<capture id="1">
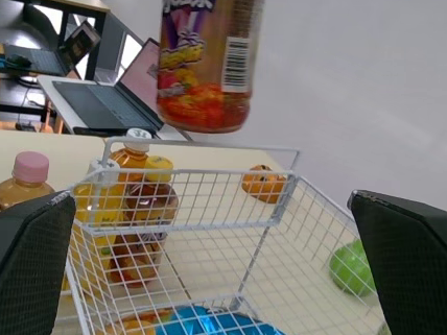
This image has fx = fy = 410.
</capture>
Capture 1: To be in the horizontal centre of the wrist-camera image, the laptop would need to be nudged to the right.
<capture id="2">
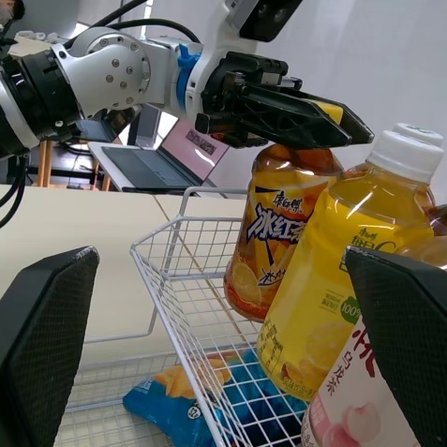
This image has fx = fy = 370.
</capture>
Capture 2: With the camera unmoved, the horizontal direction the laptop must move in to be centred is right.
